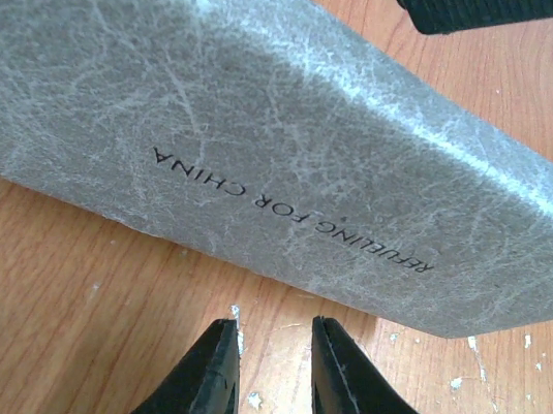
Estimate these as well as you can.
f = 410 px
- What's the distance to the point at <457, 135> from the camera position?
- Estimated at 0.065 m.
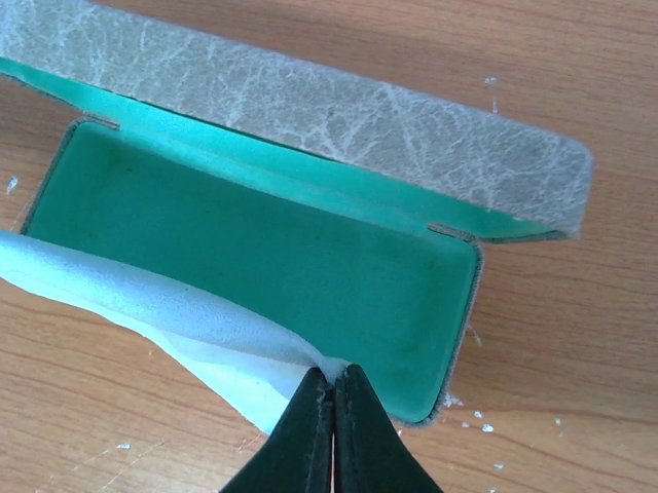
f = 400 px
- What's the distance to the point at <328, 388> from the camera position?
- Estimated at 0.083 m.
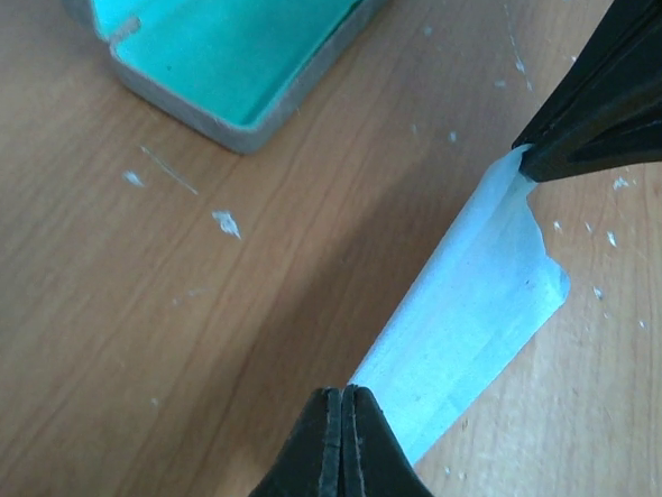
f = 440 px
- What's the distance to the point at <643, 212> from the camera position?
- Estimated at 0.204 m.
